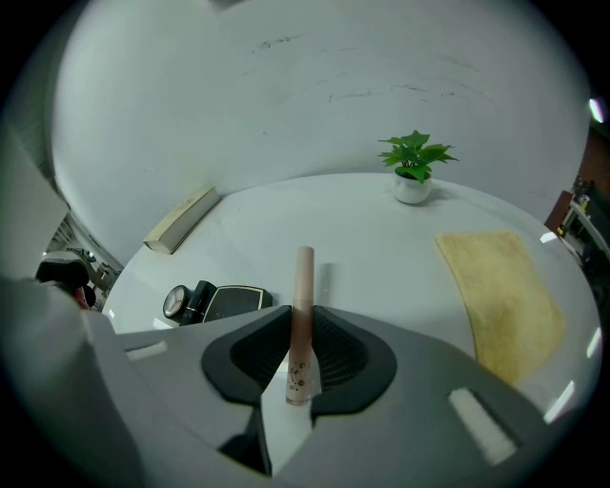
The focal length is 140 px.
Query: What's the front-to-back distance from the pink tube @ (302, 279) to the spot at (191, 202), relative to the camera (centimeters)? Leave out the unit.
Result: 20.1
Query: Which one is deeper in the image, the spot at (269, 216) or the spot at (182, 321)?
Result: spot at (269, 216)
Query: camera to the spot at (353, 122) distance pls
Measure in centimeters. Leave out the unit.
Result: 24.9
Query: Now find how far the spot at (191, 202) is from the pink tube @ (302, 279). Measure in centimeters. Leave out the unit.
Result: 38.9
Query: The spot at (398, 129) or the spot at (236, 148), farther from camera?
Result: spot at (236, 148)
